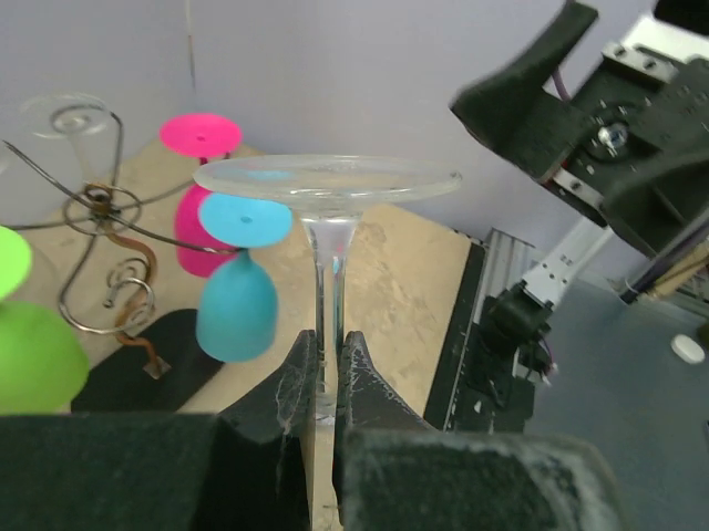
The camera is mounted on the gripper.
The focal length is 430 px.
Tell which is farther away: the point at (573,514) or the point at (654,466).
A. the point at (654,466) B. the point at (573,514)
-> A
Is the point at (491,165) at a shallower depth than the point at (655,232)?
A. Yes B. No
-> B
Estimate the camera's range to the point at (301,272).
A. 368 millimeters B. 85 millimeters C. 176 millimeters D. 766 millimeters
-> D
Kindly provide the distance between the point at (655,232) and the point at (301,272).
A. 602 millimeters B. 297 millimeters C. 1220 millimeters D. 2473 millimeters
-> A
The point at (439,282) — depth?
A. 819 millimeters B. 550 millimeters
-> A
